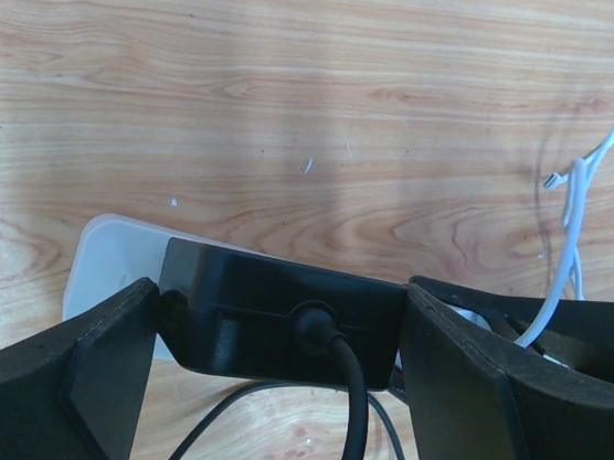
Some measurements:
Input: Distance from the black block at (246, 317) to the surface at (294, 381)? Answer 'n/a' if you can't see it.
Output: 2.2 centimeters
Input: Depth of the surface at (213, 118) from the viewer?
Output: 20.0 centimeters
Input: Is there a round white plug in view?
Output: no
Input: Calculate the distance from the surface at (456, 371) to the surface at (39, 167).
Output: 16.0 centimeters
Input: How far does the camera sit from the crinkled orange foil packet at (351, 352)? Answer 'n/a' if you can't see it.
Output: n/a
